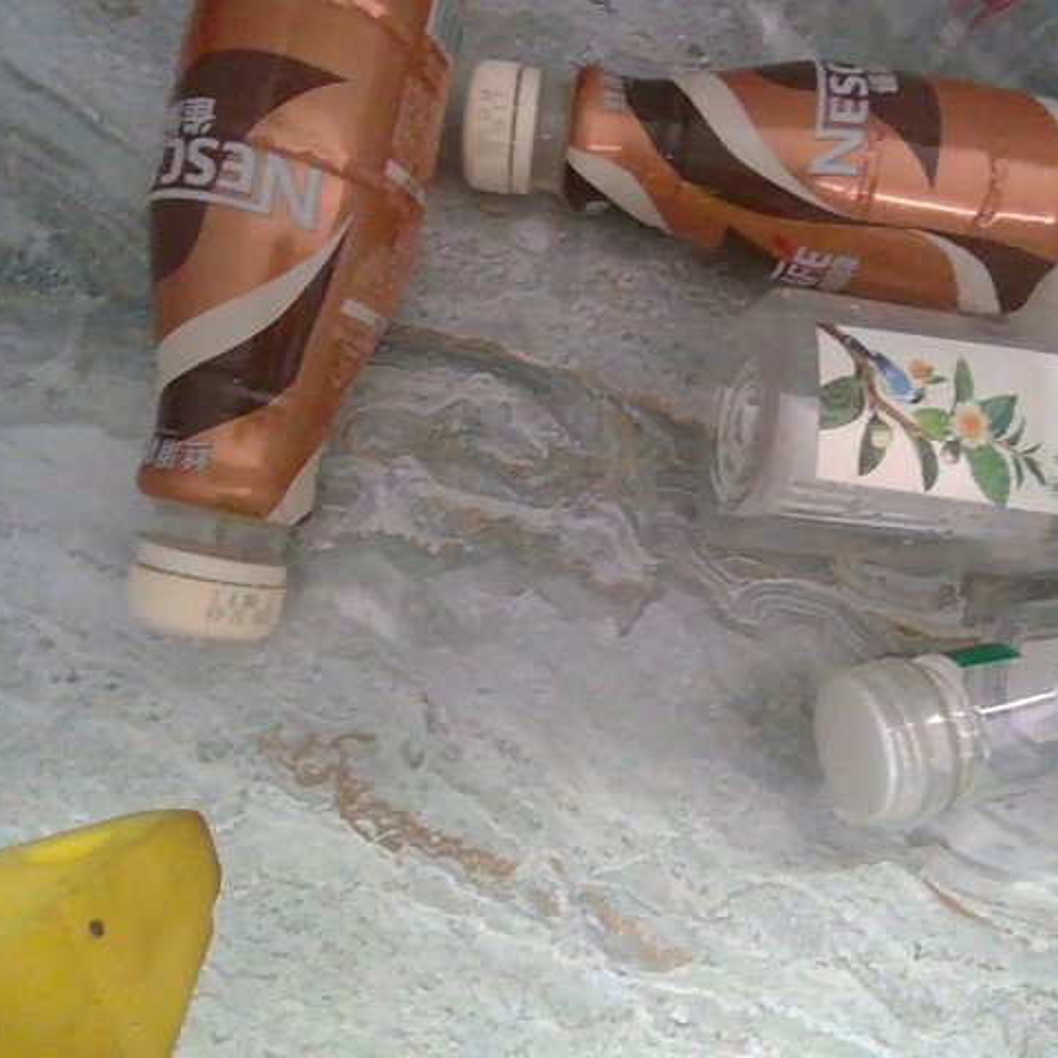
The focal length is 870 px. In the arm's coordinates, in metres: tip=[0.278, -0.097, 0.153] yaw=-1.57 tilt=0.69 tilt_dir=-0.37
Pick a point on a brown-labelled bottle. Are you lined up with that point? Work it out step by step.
Brown-labelled bottle: at (305, 115)
Where the gripper would land if lowered vertically: (493, 761)
Gap right in the picture ≈ -0.050 m
Gap up in the picture ≈ 0.133 m
Picture right, in the arm's axes = (cos(yaw), sin(yaw)) = (cos(-1.57), sin(-1.57)) = (0.001, -1.000)
Picture up, in the arm's axes = (-sin(yaw), cos(yaw)) = (1.000, 0.001)
Move = gap right × picture right + gap up × picture up = -0.050 × (0.001, -1.000) + 0.133 × (1.000, 0.001) = (0.133, 0.050) m
Goal = tip + move = (0.278, -0.097) + (0.133, 0.050) = (0.411, -0.047) m
Distance to move = √(0.133² + 0.050²) = 0.142 m
Lined up (within 0.02 m)? 0.142 ≥ 0.02, so no
